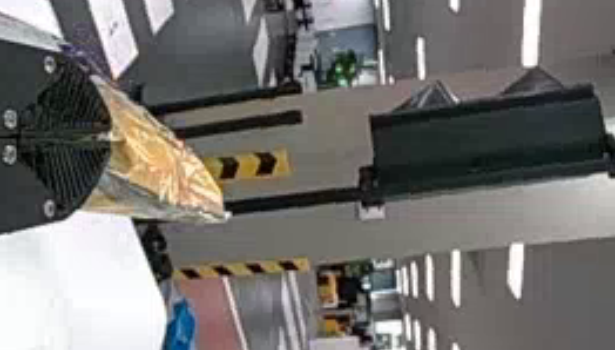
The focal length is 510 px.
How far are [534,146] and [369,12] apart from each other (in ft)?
42.775

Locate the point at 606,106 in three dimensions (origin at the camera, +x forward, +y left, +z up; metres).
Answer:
(2.476, -1.405, 0.326)

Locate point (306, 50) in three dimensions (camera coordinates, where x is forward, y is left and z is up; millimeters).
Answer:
(11619, 40, 2883)

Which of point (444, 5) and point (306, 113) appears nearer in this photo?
point (306, 113)

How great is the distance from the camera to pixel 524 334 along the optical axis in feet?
18.256

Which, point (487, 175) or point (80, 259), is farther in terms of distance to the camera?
point (487, 175)

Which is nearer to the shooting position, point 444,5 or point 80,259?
point 80,259

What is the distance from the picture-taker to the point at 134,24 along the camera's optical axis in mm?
2762

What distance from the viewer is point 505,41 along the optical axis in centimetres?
474.8

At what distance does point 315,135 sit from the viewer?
2.708 metres

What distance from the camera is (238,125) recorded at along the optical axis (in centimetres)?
239.6

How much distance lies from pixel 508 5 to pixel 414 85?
7.092 feet

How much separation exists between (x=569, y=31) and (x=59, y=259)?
3.779 meters

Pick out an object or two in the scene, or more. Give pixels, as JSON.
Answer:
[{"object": "bag", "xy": [153, 165]}]

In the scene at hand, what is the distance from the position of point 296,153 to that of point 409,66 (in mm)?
8092

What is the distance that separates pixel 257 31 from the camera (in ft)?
24.551

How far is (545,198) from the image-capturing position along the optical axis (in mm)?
2628

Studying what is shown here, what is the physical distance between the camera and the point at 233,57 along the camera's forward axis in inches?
216.45
